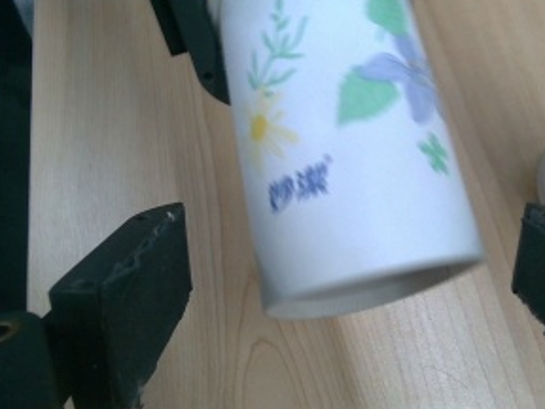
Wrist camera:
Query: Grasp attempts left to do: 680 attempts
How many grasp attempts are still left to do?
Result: There are 680 grasp attempts left to do.
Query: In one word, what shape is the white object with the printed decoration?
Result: Cylindrical
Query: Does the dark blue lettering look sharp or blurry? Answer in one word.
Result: Blurry
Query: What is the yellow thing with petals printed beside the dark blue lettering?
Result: It is a printed yellow flower.
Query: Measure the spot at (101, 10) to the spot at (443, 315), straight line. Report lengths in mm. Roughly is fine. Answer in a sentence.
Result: It comes to 252 mm.
